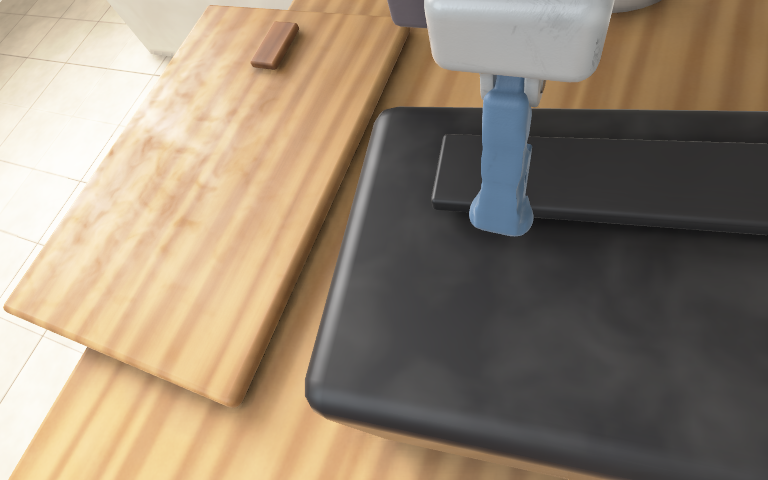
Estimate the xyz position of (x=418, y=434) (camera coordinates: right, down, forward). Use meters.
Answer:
(0.018, 0.101, 0.243)

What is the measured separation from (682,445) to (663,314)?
0.060 meters

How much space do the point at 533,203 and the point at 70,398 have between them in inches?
20.44

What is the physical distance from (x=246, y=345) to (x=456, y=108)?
0.987 ft

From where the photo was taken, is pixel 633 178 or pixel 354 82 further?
pixel 354 82

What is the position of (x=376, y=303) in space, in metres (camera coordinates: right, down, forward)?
(-0.004, 0.036, 0.269)

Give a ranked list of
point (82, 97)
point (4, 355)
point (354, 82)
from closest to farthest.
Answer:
point (354, 82) < point (4, 355) < point (82, 97)

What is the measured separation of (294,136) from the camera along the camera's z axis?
57.0 cm

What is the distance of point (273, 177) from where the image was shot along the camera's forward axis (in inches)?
21.58

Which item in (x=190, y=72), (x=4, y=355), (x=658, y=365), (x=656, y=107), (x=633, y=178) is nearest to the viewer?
(x=658, y=365)

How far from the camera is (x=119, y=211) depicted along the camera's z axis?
0.578m

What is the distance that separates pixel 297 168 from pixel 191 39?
1.067 feet

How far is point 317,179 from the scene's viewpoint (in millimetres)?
533

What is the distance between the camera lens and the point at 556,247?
26.1cm

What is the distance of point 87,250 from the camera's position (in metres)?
0.561

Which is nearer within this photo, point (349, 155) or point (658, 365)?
point (658, 365)

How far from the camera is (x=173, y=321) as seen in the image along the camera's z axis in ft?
1.611

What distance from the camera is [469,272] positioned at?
26.5cm

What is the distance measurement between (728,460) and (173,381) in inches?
17.48

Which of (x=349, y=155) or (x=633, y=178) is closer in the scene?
(x=633, y=178)

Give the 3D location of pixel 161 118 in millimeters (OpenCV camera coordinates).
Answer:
(-302, -165, 637)

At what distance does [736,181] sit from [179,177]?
553mm

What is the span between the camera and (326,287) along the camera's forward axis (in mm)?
494
